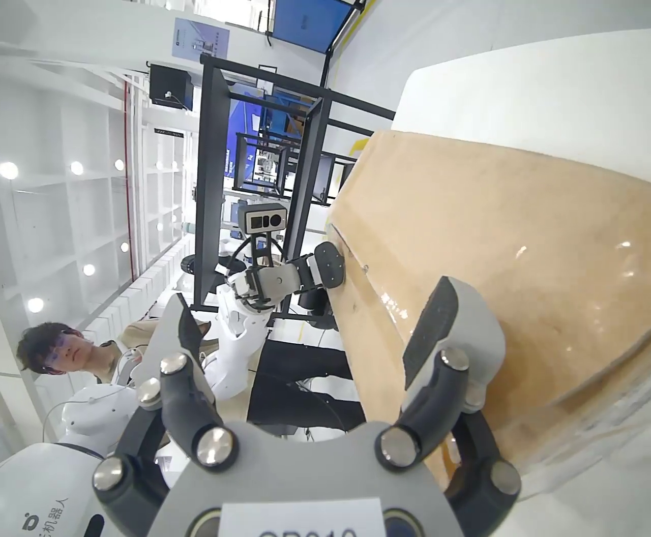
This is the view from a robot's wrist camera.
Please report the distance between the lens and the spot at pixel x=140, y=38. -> 2.929 metres
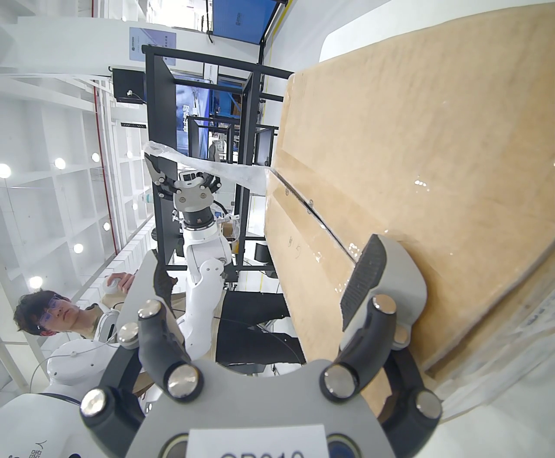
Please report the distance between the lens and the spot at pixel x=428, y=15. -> 0.242 metres
